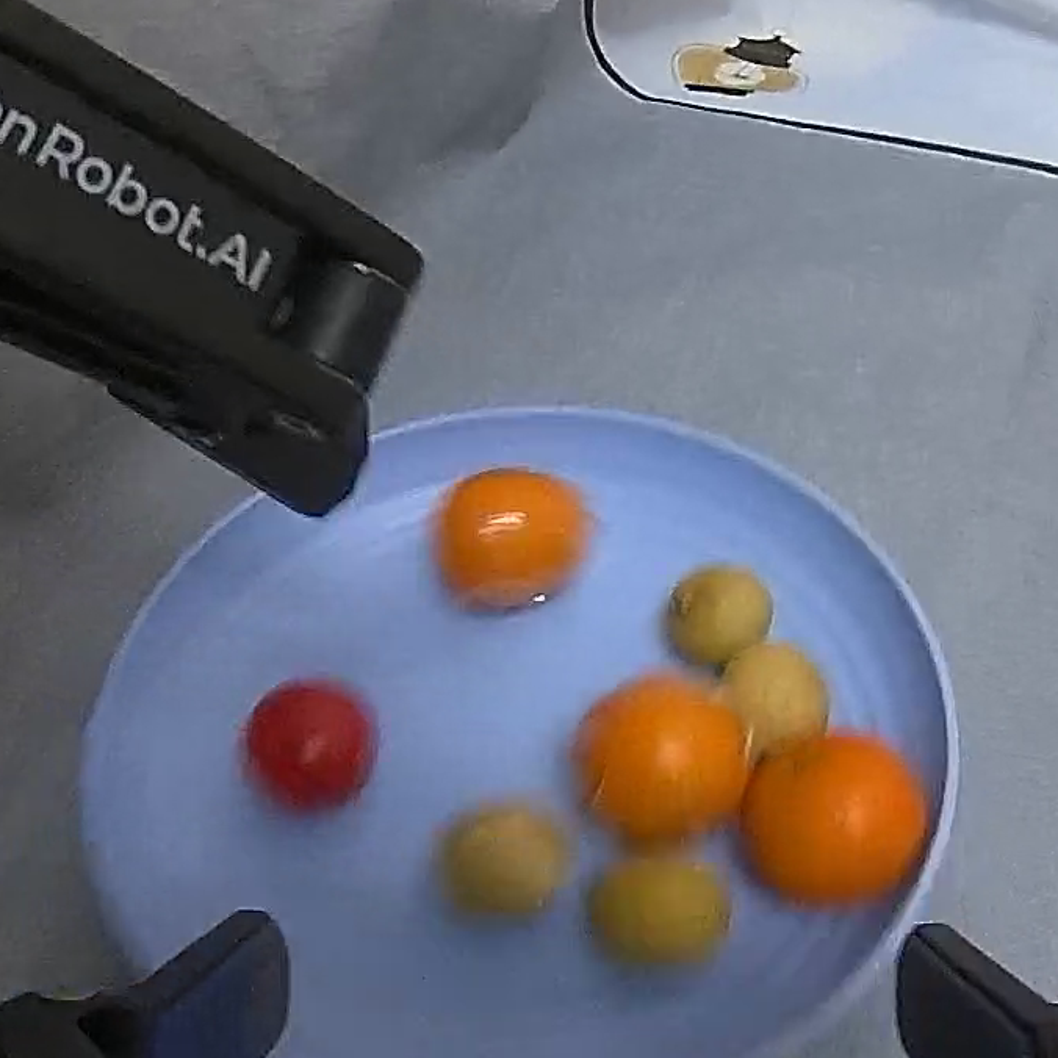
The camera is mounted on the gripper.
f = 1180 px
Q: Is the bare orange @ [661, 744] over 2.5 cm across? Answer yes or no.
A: Yes.
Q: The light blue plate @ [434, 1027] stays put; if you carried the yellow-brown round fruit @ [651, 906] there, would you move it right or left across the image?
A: left
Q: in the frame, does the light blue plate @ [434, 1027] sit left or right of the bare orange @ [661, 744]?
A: left
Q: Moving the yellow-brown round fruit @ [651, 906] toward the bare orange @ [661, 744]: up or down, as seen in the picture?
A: up
